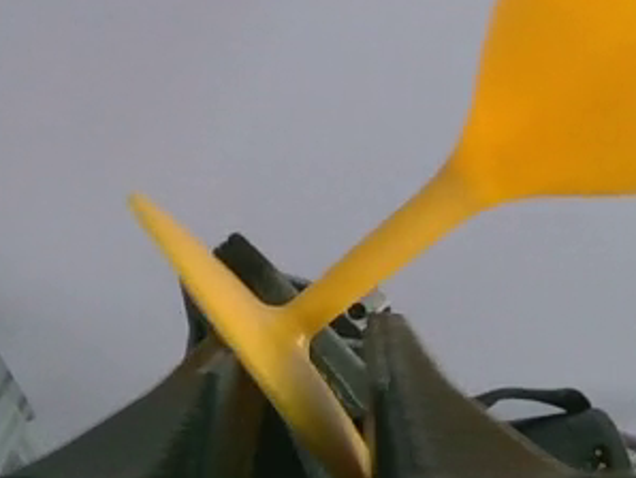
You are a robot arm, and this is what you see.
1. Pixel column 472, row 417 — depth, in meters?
It's about 0.093 meters away.
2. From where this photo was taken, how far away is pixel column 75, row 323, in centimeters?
That's 75.8 centimeters.
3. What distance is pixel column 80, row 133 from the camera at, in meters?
Depth: 0.665 meters.
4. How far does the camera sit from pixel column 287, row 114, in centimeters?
The depth is 64.3 centimeters.
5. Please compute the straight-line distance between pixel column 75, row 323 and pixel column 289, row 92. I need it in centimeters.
It comes to 29.6 centimeters.
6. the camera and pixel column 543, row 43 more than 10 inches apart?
no
